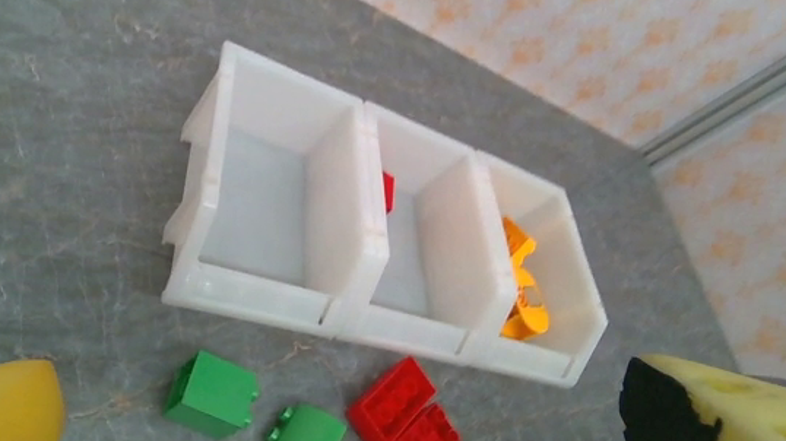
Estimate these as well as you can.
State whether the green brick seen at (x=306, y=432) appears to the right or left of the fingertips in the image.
left
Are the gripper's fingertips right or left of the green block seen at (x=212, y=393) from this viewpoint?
right
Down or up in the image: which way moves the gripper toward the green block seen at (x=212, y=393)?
down
